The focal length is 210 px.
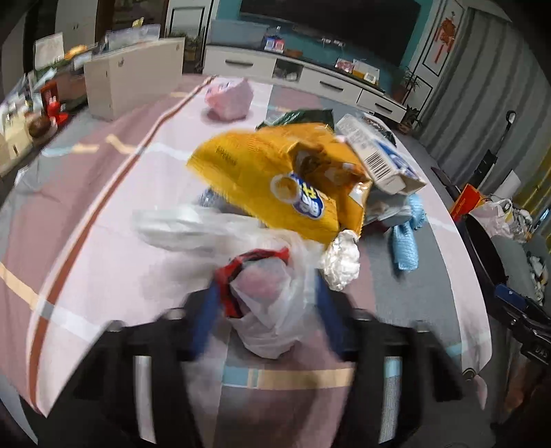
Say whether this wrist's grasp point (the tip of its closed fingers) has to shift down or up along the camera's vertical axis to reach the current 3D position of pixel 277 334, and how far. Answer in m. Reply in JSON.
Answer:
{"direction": "down", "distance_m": 0.021}

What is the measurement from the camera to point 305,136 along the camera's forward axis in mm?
138

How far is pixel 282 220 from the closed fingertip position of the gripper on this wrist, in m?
0.037

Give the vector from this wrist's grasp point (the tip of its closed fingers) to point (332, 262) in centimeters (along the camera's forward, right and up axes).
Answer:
(1.5, 4.7, 0.6)

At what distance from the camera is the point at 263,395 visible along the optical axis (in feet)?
0.347

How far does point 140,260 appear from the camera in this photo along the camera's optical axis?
0.144 meters

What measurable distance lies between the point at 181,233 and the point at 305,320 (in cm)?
7.5

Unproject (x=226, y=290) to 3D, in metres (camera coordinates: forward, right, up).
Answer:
(0.097, -0.019, -0.033)

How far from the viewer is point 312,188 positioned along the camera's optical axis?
0.131m

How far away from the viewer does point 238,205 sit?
13.2 centimetres

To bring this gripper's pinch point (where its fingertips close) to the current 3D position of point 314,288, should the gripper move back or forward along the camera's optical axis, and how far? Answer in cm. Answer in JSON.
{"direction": "back", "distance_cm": 2.9}

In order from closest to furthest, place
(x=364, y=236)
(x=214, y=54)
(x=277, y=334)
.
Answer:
(x=277, y=334)
(x=364, y=236)
(x=214, y=54)

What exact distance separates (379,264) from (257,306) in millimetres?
158

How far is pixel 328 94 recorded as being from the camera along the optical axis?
1.644m

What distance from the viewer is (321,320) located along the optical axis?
0.312 feet

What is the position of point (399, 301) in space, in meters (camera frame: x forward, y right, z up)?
(0.171, 0.132, -0.079)

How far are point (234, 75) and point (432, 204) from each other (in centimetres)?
180.2

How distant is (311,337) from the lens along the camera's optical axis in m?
0.139

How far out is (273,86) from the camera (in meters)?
0.478

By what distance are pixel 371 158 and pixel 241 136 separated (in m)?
0.118

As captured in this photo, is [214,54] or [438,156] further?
[438,156]

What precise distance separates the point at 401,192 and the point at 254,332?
15.9 centimetres

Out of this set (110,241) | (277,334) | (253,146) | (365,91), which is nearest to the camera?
(277,334)

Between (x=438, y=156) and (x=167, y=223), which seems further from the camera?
(x=438, y=156)

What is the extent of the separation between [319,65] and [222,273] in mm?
1985

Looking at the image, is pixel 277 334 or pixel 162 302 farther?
pixel 162 302

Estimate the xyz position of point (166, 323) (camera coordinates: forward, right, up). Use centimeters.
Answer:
(6.7, -3.8, -3.8)
